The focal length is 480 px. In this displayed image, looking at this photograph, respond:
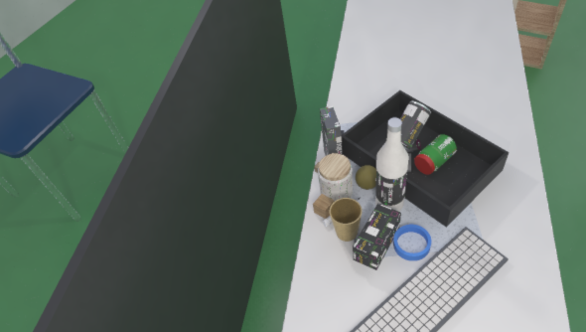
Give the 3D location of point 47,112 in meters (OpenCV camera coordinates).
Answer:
(-0.960, -0.206, 1.980)

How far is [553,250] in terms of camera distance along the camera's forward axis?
1115 mm

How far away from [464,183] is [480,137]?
0.439 ft

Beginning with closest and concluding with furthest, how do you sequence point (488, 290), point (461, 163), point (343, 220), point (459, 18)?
point (488, 290)
point (343, 220)
point (461, 163)
point (459, 18)

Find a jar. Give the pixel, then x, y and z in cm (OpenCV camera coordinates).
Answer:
[335,177], at (10.7, 2.9, 119.6)

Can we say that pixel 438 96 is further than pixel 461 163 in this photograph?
Yes

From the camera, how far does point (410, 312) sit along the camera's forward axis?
1.047 metres

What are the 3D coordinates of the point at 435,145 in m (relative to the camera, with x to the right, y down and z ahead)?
(0.392, -0.056, 1.286)

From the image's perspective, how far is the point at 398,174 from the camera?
1.119 metres

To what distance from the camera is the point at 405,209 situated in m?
1.247

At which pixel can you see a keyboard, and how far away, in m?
(422, 304), 1.052 m

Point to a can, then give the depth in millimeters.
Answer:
[412,122], 1276 millimeters

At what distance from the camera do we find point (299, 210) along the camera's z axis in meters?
2.088

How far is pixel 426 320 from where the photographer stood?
1.027 meters

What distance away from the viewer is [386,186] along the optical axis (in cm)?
115.7

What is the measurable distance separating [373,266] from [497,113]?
2.189 feet

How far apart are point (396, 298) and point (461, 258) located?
193 mm

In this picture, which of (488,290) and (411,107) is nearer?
(488,290)

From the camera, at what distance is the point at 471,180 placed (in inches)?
50.28

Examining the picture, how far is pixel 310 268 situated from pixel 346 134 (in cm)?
40.0
